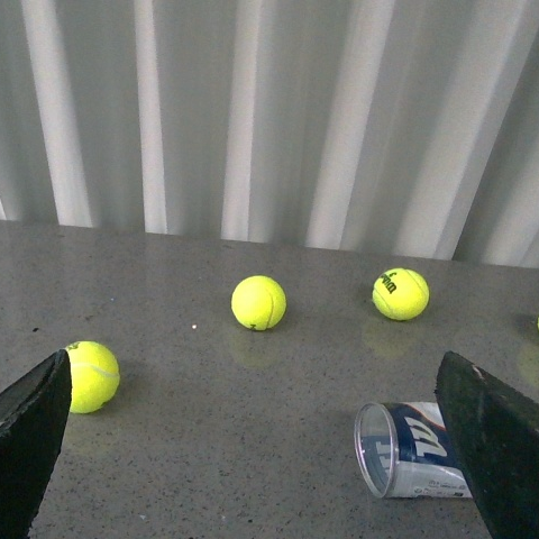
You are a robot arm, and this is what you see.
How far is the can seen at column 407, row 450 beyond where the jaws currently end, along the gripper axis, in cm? 14.9 cm.
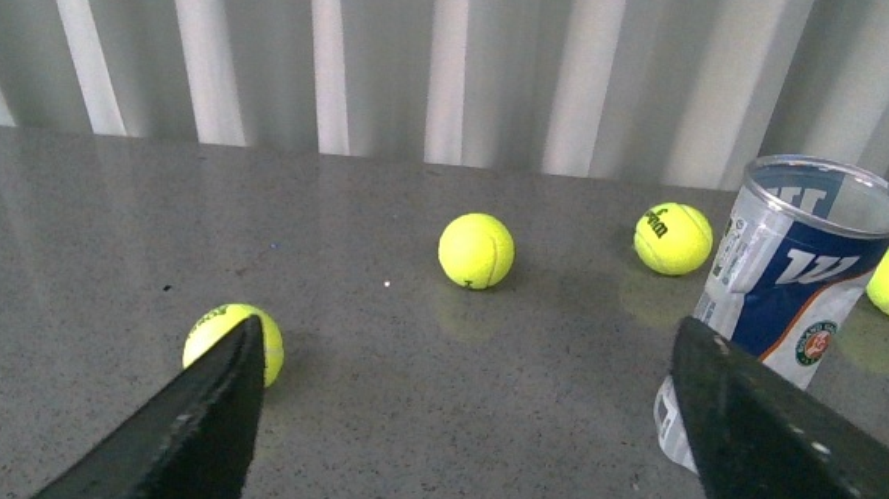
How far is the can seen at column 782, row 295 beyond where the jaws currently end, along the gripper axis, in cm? 17.6 cm.
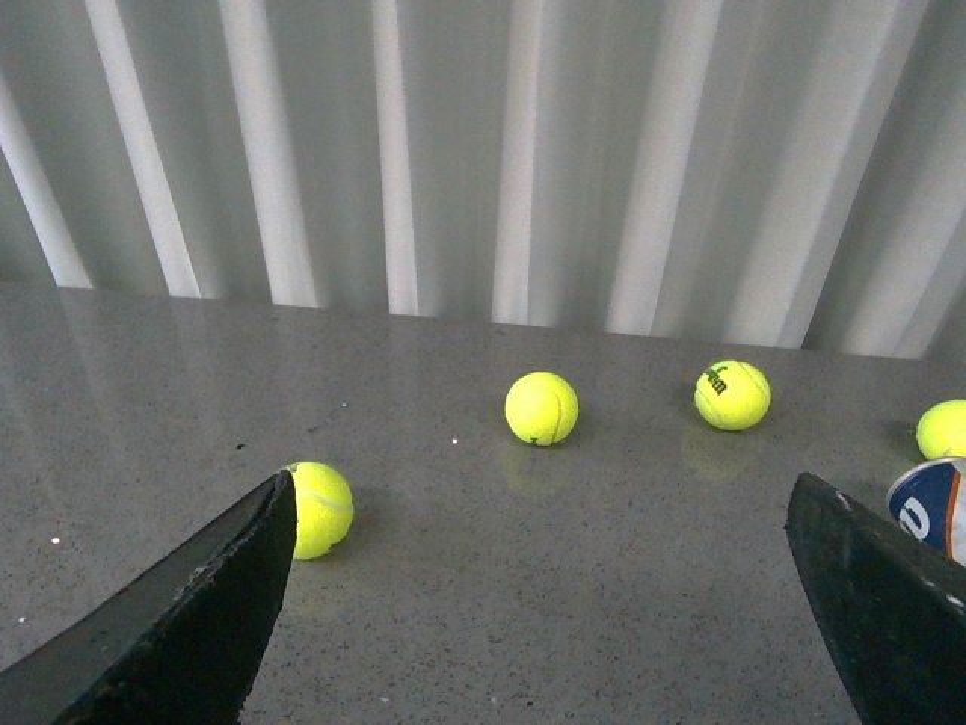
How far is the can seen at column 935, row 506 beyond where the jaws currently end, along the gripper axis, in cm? 22.3 cm.
